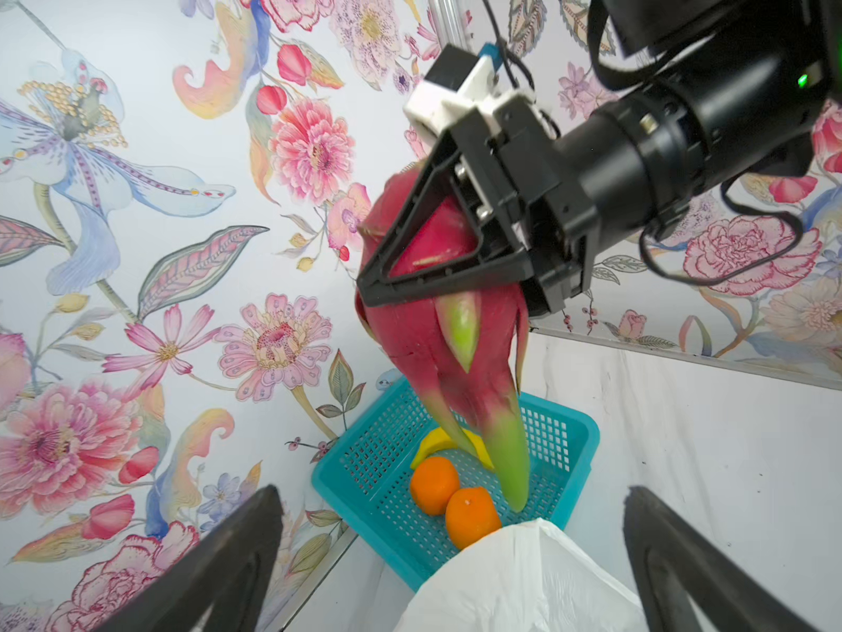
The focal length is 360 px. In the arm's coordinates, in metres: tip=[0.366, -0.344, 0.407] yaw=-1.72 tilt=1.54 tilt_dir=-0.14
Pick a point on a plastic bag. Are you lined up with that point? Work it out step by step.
Plastic bag: pixel (522, 582)
Going straight down, the gripper lands: below the picture
Error right in the picture ≈ -0.005 m
Error up in the picture ≈ 0.055 m
Picture right, in the arm's axes = (cos(yaw), sin(yaw)) = (cos(-1.72), sin(-1.72)) = (-0.149, -0.989)
Picture up, in the arm's axes = (-sin(yaw), cos(yaw)) = (0.989, -0.149)
Move = error right * picture right + error up * picture up = -0.005 * (-0.149, -0.989) + 0.055 * (0.989, -0.149) = (0.055, -0.003) m
Goal = tip + move = (0.366, -0.344) + (0.055, -0.003) = (0.421, -0.347) m
Distance to move = sqrt(0.055^2 + (-0.003)^2) = 0.055 m
Lined up (within 0.02 m)? 0.055 >= 0.02, so no
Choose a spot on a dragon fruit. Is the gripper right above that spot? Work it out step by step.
Dragon fruit: pixel (445, 338)
Going straight down, the gripper lands: below the picture
Error right in the picture ≈ -0.003 m
Error up in the picture ≈ 0.087 m
Picture right, in the arm's axes = (cos(yaw), sin(yaw)) = (cos(-1.72), sin(-1.72)) = (-0.149, -0.989)
Picture up, in the arm's axes = (-sin(yaw), cos(yaw)) = (0.989, -0.149)
Move = error right * picture right + error up * picture up = -0.003 * (-0.149, -0.989) + 0.087 * (0.989, -0.149) = (0.086, -0.010) m
Goal = tip + move = (0.366, -0.344) + (0.086, -0.010) = (0.452, -0.354) m
Distance to move = sqrt(0.086^2 + (-0.010)^2) = 0.087 m
Lined up (within 0.02 m)? 0.087 >= 0.02, so no
